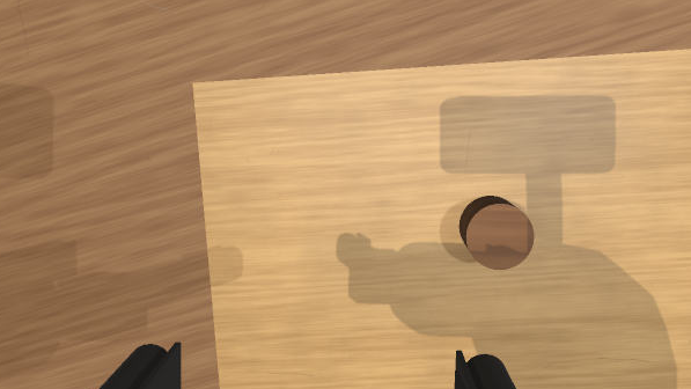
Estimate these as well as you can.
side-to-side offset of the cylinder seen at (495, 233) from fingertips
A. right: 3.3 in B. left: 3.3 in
A.
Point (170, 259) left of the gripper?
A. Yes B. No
A.
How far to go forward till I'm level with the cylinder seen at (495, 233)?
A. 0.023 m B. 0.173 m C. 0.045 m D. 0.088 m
B.
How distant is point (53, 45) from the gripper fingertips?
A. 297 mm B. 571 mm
A.
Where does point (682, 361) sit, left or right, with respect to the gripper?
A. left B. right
B.
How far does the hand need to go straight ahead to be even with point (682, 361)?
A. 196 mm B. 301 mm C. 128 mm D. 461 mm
A.
